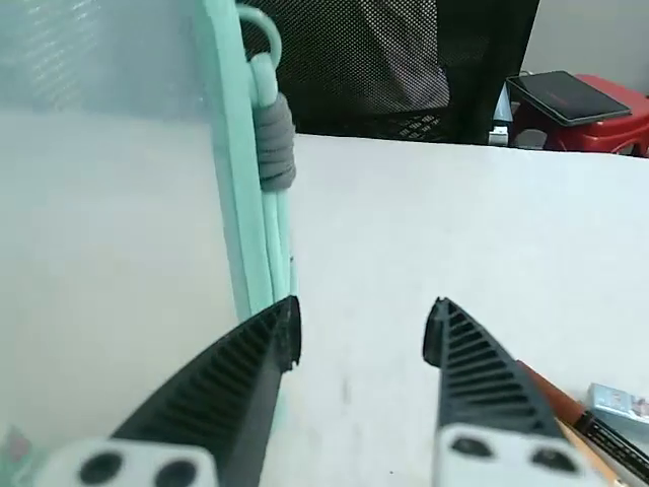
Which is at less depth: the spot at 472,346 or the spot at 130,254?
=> The spot at 472,346.
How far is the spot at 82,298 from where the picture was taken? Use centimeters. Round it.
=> 33 centimeters.
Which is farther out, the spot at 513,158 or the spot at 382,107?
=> The spot at 382,107.
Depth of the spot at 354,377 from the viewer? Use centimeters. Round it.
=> 27 centimeters.
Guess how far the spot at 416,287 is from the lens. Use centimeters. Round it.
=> 33 centimeters.
